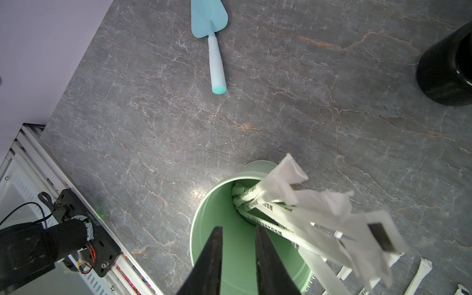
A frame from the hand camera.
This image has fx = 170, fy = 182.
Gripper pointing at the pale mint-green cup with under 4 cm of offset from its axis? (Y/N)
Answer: N.
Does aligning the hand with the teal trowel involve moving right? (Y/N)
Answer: N.
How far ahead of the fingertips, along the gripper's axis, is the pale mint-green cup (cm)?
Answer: 3.3 cm.
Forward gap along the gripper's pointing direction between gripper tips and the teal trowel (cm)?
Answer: 31.1 cm.
